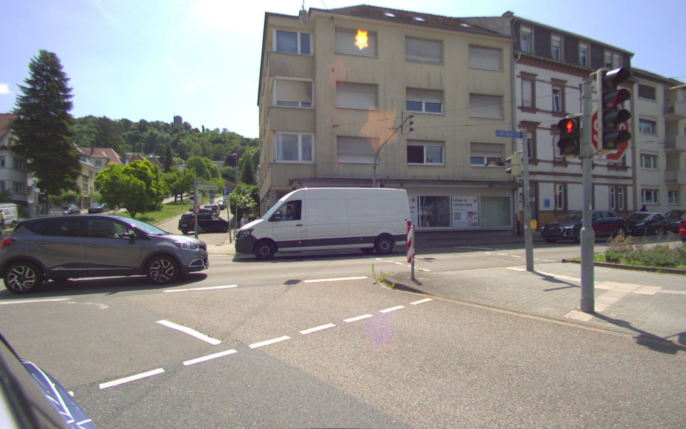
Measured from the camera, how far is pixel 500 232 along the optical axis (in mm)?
22219

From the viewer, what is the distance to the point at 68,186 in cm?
4817

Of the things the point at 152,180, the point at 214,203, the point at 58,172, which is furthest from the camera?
the point at 58,172

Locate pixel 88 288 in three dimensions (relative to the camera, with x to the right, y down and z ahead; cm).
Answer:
(-524, 154, 748)

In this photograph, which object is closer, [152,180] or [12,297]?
[12,297]

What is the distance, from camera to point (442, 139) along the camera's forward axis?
2125 cm

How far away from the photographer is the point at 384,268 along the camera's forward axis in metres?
9.69

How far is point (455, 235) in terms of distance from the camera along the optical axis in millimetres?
21475

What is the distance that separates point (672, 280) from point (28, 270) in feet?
41.7

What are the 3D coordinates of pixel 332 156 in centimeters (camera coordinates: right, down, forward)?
(-31, -302, 1948)

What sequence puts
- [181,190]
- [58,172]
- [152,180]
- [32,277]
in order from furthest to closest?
[181,190] → [58,172] → [152,180] → [32,277]

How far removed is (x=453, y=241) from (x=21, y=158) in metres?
56.6

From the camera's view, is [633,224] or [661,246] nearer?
[661,246]

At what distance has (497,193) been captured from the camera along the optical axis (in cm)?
2189

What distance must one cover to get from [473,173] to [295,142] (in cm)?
1111

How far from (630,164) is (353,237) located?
88.1 ft

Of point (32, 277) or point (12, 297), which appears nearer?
point (12, 297)

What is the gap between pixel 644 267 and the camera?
831 centimetres

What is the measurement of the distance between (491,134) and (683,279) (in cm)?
1647

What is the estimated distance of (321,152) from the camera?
63.5ft

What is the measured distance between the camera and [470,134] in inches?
856

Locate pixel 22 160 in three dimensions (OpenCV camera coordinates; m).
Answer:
(-42.16, -6.85, 47.66)

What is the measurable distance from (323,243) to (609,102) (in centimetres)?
929
